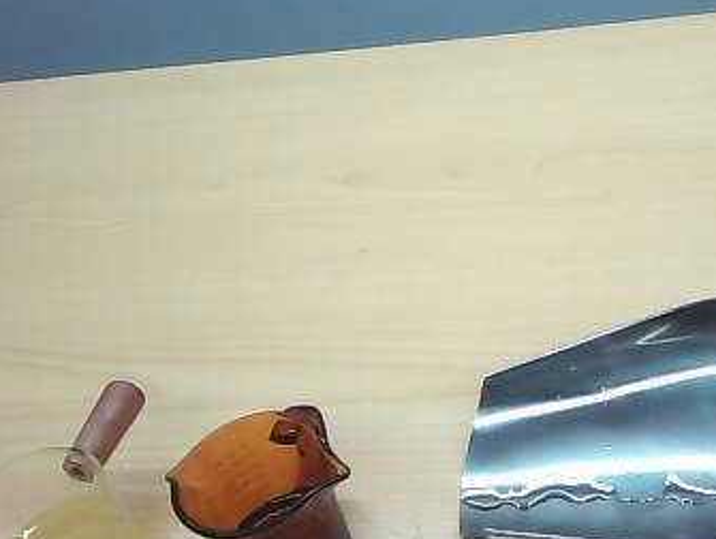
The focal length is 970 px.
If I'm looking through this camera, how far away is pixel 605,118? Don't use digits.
Sixty-two centimetres
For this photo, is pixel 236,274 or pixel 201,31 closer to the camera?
Pixel 236,274
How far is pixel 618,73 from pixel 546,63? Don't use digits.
Six centimetres
